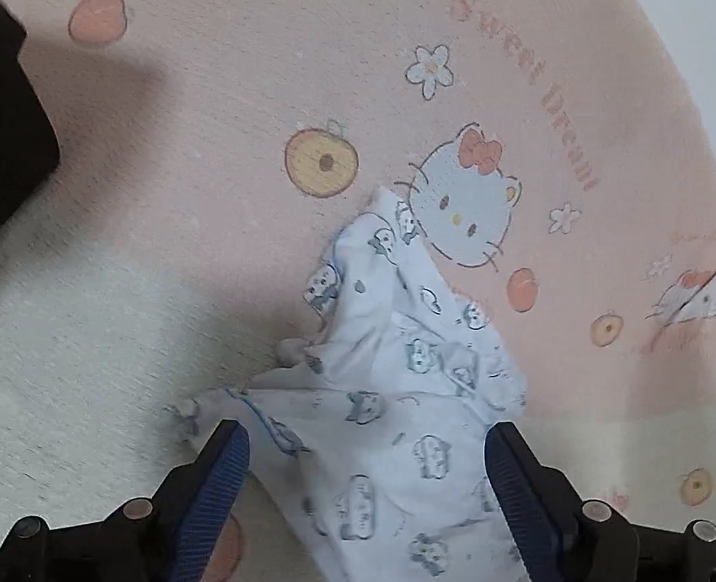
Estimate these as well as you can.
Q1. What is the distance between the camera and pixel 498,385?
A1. 16.2 inches

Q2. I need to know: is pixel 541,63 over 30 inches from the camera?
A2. no

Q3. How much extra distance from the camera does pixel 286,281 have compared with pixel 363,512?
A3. 2.7 inches

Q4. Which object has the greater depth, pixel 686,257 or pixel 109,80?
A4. pixel 686,257

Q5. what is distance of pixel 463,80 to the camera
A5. 14.7 inches

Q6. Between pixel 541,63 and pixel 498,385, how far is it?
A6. 14.3 inches

